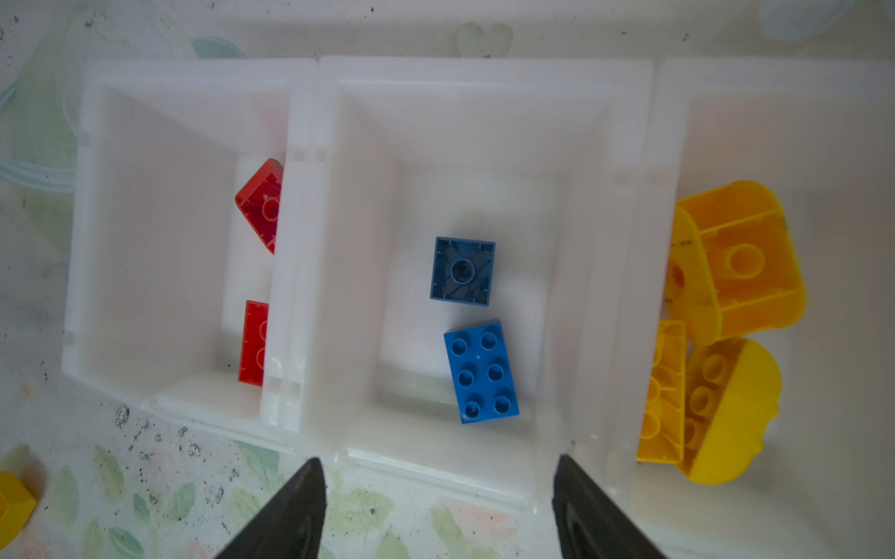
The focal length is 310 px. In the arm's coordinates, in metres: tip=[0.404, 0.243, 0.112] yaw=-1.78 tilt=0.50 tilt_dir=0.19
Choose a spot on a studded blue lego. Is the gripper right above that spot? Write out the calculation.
Studded blue lego: at (477, 346)
Spot straight below the gripper: (469, 391)
Gap right in the image ≈ 0.004 m
Gap up in the image ≈ 0.023 m
Image right, in the arm's axes = (cos(yaw), sin(yaw)) = (cos(-1.78), sin(-1.78)) = (-0.208, -0.978)
Image up, in the arm's axes = (-sin(yaw), cos(yaw)) = (0.978, -0.208)
Move = gap right * image right + gap up * image up = 0.004 * (-0.208, -0.978) + 0.023 * (0.978, -0.208) = (0.022, -0.009) m
Goal = tip + move = (0.404, 0.243) + (0.022, -0.009) = (0.426, 0.234) m
Distance to move = sqrt(0.022^2 + (-0.009)^2) = 0.024 m
Lined up (within 0.02 m)? 0.024 >= 0.02, so no
